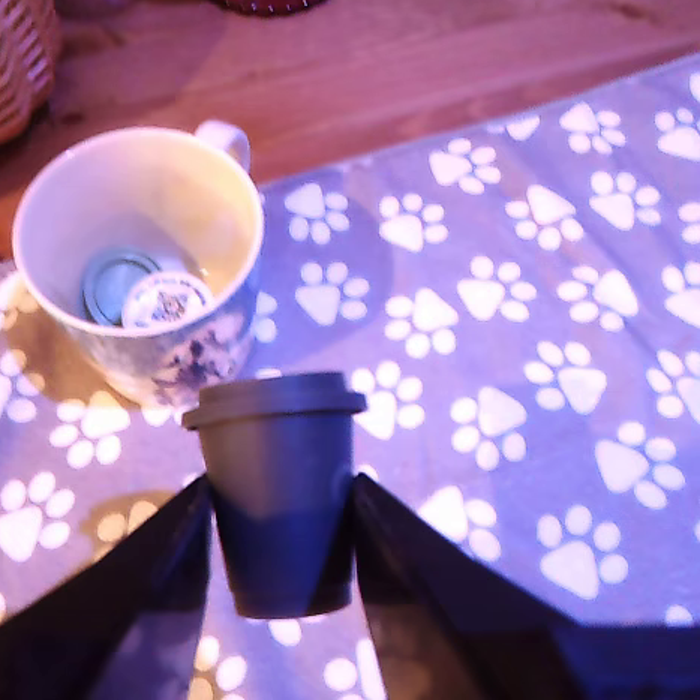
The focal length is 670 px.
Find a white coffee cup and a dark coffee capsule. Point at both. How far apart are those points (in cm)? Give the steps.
White coffee cup: pixel (201, 189), depth ≈ 25.1 cm
Dark coffee capsule: pixel (275, 475), depth ≈ 11.2 cm
Difference across the image ≈ 8.3 cm
Depth difference = 25.1 − 11.2 = 13.9 cm
Total distance = √(difference across the image² + depth difference²) = √(8.3² + 13.9²) = 16.2 cm
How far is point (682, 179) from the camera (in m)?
0.320
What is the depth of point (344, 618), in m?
0.243
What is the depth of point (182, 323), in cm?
20.8
